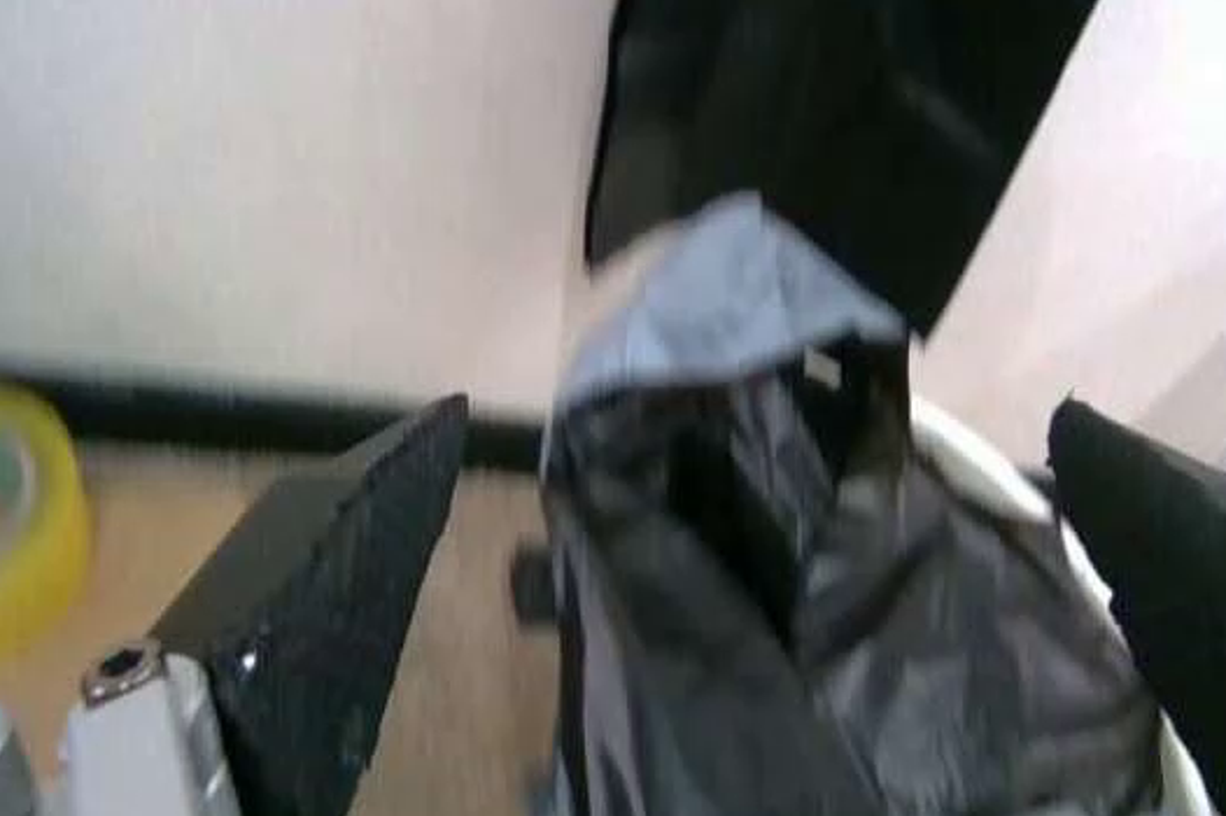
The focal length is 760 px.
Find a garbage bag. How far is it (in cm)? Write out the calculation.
Position in the image: (844, 36)
Edges: (619, 8), (1048, 99)
Size in the image = √((1048 - 619)² + (99 - 8)²) = 439 px
Real size ≈ 24.8 cm
Distance = focal length × real size / size in the image = 760 × 24.8 / 439 = 42.9 cm
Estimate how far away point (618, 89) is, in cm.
39.9
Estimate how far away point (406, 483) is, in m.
0.102
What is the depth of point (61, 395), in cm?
51.6
